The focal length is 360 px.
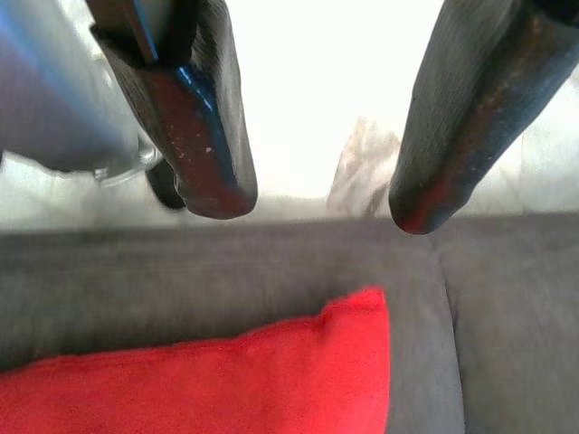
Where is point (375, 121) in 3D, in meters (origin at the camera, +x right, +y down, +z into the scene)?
(0.162, -0.192, 0.687)

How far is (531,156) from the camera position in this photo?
0.792 meters

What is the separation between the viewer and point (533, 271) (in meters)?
0.328

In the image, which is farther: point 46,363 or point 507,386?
point 507,386

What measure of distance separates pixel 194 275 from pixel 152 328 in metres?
0.050

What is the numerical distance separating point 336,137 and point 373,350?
1.687 feet

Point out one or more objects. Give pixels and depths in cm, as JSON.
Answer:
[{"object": "red pillow", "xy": [226, 379], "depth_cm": 20.3}]

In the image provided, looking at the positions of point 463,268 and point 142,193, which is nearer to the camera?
point 463,268

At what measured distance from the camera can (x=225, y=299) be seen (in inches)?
10.54

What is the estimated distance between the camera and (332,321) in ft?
0.767

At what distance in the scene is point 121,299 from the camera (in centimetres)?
25.4

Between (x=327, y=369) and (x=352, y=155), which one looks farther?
(x=352, y=155)

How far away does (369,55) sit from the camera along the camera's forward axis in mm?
663

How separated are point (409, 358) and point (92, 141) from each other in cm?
29.6

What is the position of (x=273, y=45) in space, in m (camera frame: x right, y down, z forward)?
(-0.032, -0.310, 0.627)

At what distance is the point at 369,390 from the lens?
205 mm

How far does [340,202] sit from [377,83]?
0.238 metres

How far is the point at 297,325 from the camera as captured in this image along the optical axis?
0.238 m
